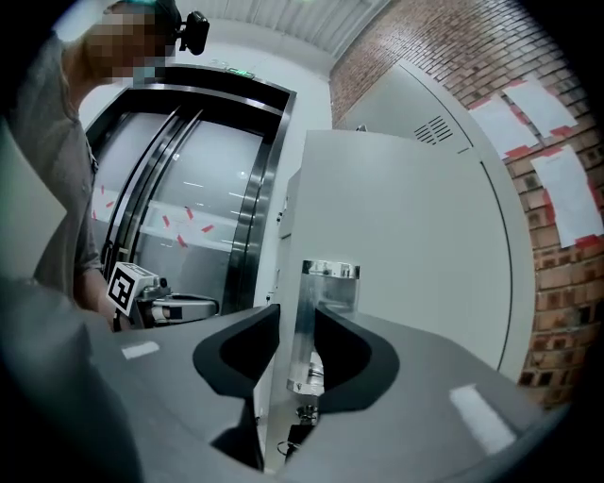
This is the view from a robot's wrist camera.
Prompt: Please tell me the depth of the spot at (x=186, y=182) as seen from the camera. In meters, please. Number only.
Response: 0.886

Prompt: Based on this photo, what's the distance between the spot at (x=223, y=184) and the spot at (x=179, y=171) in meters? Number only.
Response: 0.385

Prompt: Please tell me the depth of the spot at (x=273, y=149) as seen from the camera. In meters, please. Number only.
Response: 1.017

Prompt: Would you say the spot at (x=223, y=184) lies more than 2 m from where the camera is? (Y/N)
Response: N.

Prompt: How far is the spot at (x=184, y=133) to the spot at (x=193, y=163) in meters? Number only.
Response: 0.371

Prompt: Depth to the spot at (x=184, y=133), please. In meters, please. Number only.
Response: 0.894

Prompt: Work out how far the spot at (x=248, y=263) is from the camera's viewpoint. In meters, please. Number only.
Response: 0.794

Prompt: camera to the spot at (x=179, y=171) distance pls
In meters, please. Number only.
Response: 0.869

